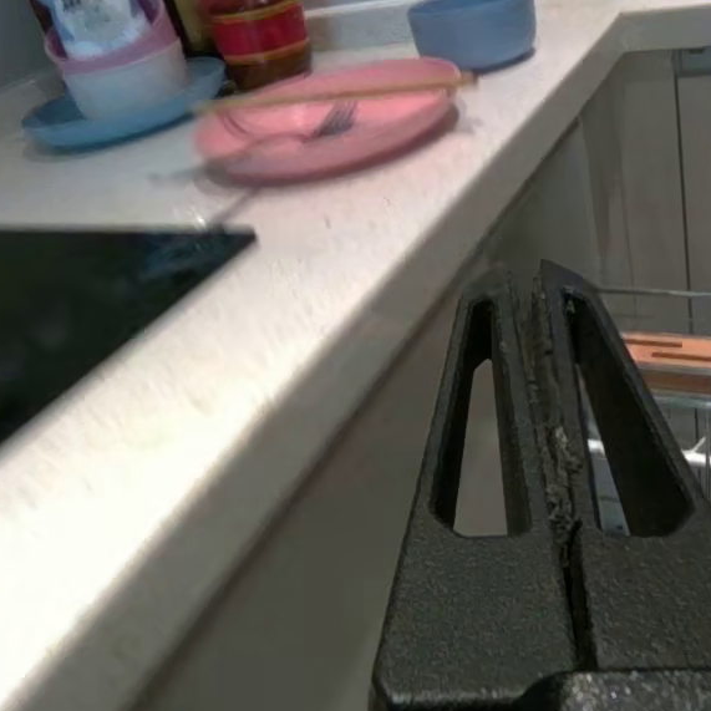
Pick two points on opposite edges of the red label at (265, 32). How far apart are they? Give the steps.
True size ≈ 8.8 cm
Edge pixels: (215, 42), (305, 25)
Size in the image = √((305 - 215)² + (42 - 25)²) = 92 px
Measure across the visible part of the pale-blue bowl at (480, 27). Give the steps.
True size ≈ 10.3 cm
Edge pixels: (415, 41), (534, 17)
Size in the image = √((534 - 415)² + (41 - 17)²) = 121 px
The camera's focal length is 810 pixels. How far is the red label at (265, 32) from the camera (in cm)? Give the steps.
Depth = focal length · true size / size in the image = 810 · 8.8 / 92 = 77.5 cm
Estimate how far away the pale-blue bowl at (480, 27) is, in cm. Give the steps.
Depth = focal length · true size / size in the image = 810 · 10.3 / 121 = 69.0 cm
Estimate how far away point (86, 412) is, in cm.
35.0
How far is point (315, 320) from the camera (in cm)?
38.4
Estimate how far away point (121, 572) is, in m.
0.27
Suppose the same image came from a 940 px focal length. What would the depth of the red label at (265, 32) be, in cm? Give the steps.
Depth = focal length · true size / size in the image = 940 · 8.8 / 92 = 89.9 cm
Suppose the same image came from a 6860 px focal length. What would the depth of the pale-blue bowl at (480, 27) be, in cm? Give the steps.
Depth = focal length · true size / size in the image = 6860 · 10.3 / 121 = 584.0 cm
